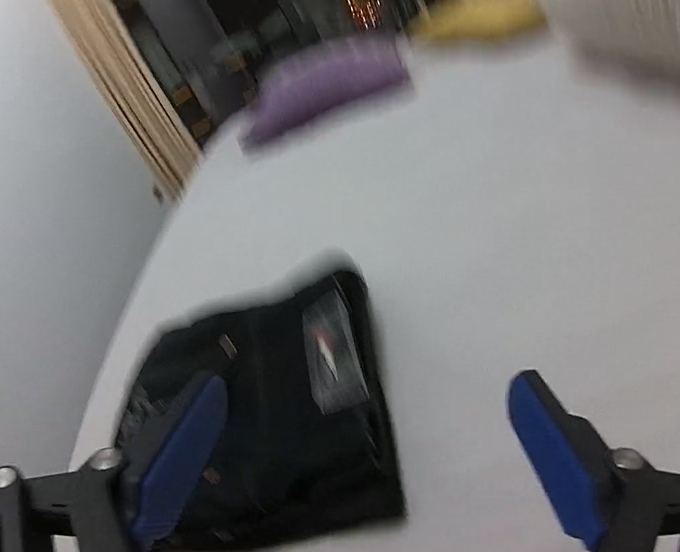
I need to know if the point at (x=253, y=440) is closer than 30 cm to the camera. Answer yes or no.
Yes

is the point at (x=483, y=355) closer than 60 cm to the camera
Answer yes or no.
Yes

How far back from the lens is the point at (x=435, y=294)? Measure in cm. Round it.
Estimated at 37 cm.

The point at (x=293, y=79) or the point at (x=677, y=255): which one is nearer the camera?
That would be the point at (x=677, y=255).

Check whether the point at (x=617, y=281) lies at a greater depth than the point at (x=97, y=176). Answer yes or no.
No

